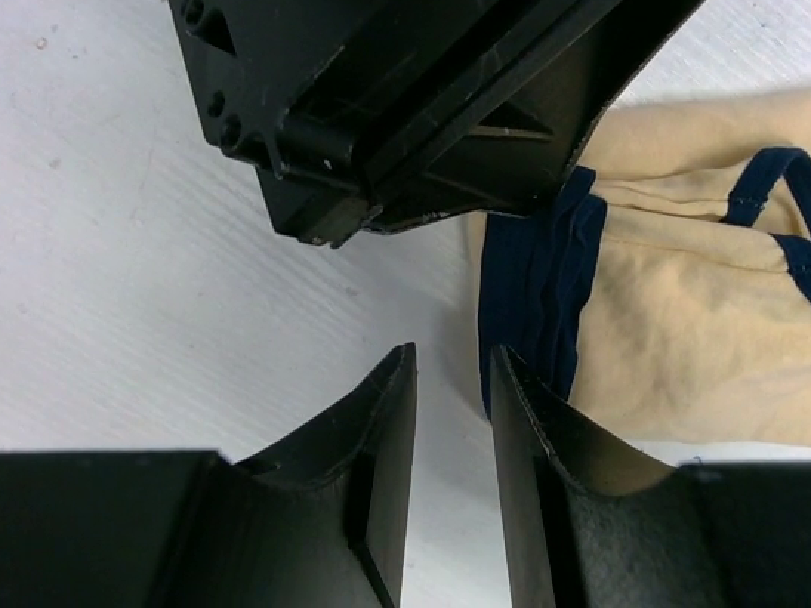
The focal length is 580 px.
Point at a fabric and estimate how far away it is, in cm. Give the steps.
Position in the image: (736, 323)
Edges: (721, 102), (721, 440)
Span in the image = 440 − 102 = 338 px
True span ≈ 9.7 cm
Depth = focal length × true span / span in the image = 580 × 9.7 / 338 = 16.6 cm
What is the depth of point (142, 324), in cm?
17.2
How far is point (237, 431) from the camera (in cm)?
17.9
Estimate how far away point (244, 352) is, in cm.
17.4
